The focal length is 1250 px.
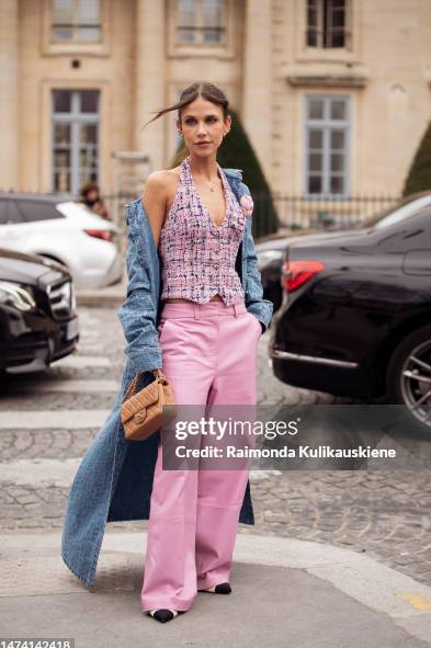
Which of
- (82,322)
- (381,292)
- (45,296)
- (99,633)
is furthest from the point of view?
(82,322)

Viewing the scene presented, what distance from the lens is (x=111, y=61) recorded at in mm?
33351

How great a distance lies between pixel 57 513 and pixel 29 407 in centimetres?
321

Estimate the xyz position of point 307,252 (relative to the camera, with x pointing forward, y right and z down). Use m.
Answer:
(8.13, 0.60, -0.46)

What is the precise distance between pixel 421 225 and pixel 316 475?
1.97 meters

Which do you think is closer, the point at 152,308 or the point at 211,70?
the point at 152,308

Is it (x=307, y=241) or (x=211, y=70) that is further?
(x=211, y=70)

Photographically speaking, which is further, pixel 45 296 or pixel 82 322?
pixel 82 322

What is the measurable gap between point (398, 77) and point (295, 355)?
26884mm

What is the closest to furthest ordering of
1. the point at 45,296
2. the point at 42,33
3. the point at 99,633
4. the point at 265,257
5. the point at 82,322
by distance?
the point at 99,633 → the point at 45,296 → the point at 265,257 → the point at 82,322 → the point at 42,33

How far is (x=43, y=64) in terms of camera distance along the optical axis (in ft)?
109

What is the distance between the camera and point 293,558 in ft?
16.7

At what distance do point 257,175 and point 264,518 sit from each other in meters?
21.0

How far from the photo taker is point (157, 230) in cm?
438

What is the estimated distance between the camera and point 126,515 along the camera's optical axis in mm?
4542

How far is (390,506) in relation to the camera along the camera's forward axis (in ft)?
20.6

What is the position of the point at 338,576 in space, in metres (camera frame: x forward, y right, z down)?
(4.82, 0.47, 0.97)

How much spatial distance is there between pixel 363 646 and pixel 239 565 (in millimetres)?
1043

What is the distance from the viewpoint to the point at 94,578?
15.3ft

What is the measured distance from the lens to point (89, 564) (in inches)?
177

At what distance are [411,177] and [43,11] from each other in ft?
41.8

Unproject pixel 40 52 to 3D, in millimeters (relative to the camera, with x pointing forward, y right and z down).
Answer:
(33130, -4660, -7223)

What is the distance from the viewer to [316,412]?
5.77 metres
